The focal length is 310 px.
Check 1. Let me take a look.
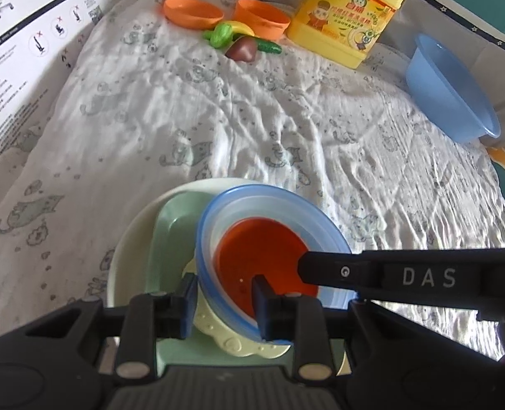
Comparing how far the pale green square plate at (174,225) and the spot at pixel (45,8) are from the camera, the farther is the spot at pixel (45,8).
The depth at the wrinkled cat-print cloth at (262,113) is 13.2 inches.
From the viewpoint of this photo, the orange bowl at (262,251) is 6.8 inches away.
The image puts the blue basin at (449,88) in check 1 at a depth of 17.5 inches.
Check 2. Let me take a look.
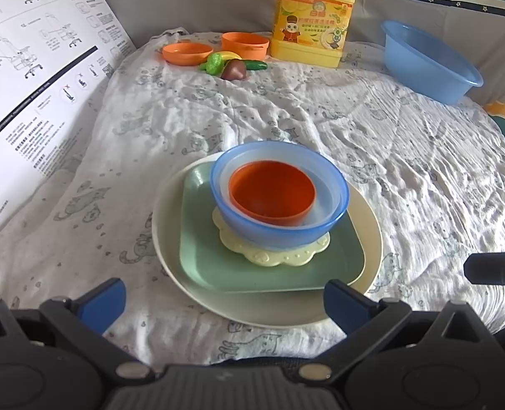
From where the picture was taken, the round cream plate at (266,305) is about 7.9 inches away.
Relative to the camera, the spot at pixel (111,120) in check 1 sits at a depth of 10.2 inches.
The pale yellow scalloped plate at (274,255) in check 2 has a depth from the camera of 8.8 inches.
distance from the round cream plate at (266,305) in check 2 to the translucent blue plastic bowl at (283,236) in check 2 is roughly 1.9 inches
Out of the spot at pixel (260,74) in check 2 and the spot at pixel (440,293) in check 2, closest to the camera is the spot at pixel (440,293) in check 2.
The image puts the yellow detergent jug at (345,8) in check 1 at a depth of 16.3 inches.
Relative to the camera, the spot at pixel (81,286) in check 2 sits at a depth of 8.0 inches.
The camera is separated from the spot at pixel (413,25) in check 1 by 22.1 inches.
